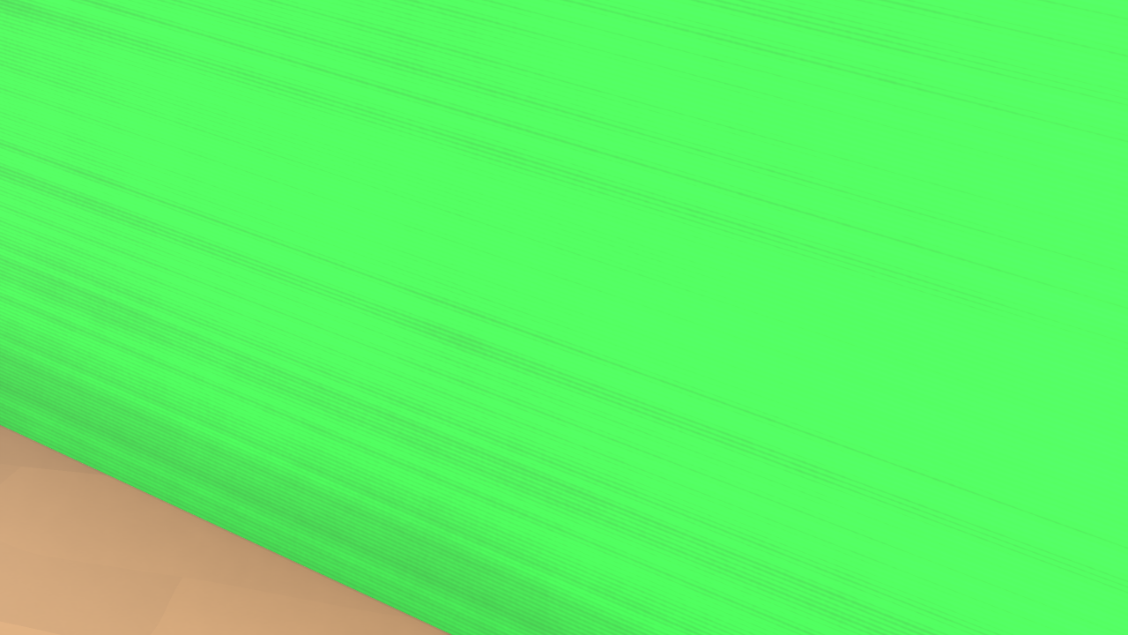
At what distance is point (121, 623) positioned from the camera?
411 millimetres

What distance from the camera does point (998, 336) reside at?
0.328 metres

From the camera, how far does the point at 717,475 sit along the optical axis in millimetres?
365

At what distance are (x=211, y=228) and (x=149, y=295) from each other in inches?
0.84

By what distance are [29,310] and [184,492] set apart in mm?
44

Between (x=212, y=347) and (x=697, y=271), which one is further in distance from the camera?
(x=212, y=347)

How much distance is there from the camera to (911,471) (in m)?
0.342

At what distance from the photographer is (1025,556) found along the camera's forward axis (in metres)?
0.333

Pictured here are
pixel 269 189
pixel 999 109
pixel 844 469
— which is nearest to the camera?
pixel 999 109

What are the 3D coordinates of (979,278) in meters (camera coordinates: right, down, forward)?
(0.048, -0.005, 0.328)

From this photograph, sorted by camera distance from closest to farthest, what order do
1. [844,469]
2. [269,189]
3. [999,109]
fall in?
[999,109] < [844,469] < [269,189]

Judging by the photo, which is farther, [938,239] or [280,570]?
[280,570]

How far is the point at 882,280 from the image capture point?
33.8cm

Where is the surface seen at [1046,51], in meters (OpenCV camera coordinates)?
(0.053, -0.029, 0.314)

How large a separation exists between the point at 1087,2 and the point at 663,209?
71 mm

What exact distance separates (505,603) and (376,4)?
0.280 ft

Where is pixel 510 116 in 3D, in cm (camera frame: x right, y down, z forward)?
(-0.7, -2.6, 37.6)

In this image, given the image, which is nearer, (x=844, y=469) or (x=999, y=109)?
(x=999, y=109)

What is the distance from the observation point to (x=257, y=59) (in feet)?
1.342

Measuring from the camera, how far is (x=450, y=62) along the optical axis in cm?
38.1

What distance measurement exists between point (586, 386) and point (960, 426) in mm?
61

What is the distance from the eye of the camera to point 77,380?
1.510 ft

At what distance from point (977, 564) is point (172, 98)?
0.497 feet
